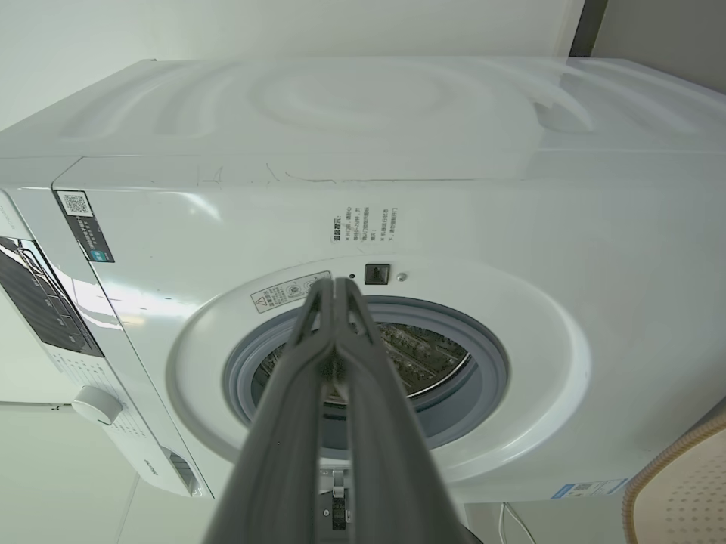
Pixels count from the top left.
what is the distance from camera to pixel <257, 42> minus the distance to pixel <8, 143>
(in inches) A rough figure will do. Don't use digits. sixteen inches
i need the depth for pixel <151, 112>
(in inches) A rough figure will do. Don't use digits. fifteen inches
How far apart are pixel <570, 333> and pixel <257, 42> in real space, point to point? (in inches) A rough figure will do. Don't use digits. twenty-eight inches
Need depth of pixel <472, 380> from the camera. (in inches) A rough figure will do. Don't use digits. twenty-one inches
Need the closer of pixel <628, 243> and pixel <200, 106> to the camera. pixel <628, 243>
